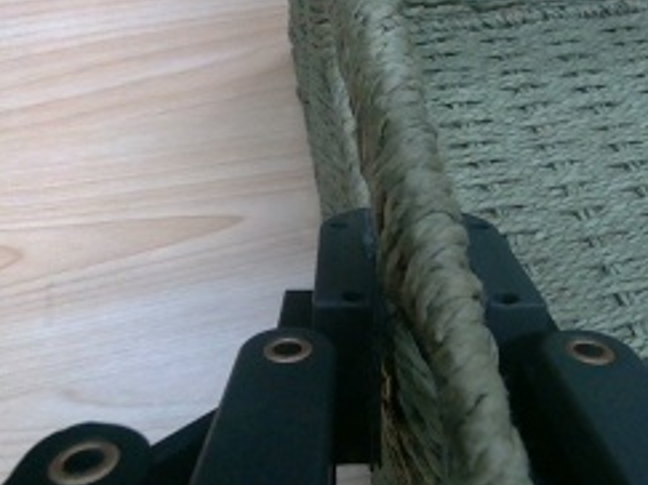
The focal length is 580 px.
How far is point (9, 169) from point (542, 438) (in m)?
0.206

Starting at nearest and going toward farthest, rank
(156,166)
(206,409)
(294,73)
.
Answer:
(206,409), (156,166), (294,73)

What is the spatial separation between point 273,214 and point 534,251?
86mm

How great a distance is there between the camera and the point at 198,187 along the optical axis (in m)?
0.203

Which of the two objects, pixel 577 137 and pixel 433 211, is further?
pixel 577 137

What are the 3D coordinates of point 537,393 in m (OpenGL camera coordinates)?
(0.025, -0.018, -0.067)

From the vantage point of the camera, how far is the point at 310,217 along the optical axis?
0.194 meters

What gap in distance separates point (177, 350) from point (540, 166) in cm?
13.3

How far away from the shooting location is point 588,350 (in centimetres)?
7.1

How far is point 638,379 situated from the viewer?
0.064 m

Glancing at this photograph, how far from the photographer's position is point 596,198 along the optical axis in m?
0.188

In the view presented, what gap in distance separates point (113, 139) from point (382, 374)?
0.546 ft

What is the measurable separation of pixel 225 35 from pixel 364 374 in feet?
0.653

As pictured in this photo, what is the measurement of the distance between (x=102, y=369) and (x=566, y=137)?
17.1 centimetres

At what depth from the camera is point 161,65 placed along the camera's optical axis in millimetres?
236

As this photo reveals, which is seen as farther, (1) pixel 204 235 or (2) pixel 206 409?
(1) pixel 204 235

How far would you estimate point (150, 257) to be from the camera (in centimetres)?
19.0

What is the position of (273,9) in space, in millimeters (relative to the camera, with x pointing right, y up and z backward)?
(-22, 101, -252)

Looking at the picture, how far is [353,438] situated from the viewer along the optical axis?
80 millimetres

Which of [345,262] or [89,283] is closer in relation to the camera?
[345,262]

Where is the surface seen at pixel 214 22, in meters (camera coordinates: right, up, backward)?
(-0.046, 0.094, -0.249)

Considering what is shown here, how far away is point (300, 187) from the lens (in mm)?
200

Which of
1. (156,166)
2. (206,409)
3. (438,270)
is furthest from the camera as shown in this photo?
(156,166)
